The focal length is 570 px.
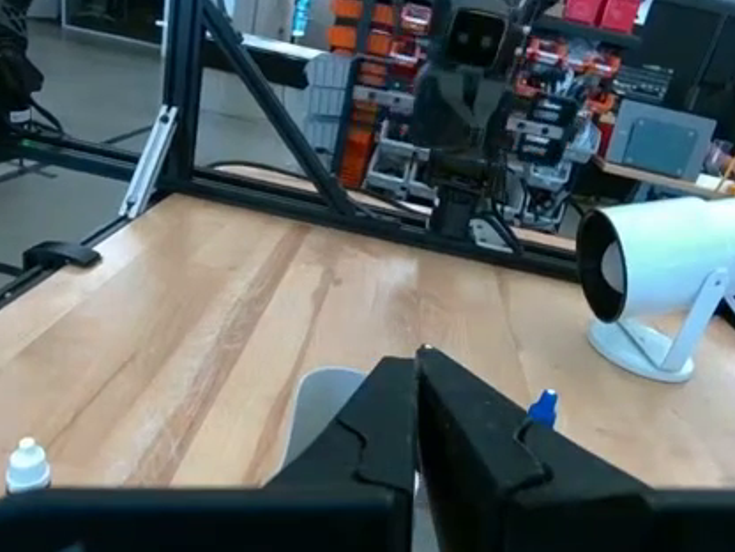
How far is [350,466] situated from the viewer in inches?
2.47

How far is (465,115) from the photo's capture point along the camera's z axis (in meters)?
0.435

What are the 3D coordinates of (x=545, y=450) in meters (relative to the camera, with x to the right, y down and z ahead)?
(0.021, 0.020, 0.067)

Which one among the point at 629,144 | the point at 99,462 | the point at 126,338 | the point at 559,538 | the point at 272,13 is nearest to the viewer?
the point at 559,538

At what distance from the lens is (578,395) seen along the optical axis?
0.486 m

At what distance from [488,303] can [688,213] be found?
208 mm

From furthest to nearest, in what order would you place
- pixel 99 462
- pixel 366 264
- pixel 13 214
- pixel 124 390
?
1. pixel 13 214
2. pixel 366 264
3. pixel 124 390
4. pixel 99 462

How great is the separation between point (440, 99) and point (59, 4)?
5.090m

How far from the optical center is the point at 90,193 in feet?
9.183

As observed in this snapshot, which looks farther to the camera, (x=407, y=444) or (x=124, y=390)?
(x=124, y=390)

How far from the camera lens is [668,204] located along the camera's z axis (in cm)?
51.9

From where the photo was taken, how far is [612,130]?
83.39 inches

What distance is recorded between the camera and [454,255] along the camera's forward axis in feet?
2.373

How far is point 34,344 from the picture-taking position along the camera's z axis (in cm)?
39.5

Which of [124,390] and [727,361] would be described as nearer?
[124,390]

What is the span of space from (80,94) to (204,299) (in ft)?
11.886

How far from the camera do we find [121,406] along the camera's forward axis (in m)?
0.357

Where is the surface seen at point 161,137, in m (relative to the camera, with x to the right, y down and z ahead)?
(-0.242, -0.163, 0.664)

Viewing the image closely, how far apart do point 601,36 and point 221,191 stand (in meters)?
1.795

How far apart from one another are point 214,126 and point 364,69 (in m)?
1.375

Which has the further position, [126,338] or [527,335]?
[527,335]

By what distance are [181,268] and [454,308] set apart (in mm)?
273

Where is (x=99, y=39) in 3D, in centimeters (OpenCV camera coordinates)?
(-231.3, -203.7, 486.0)
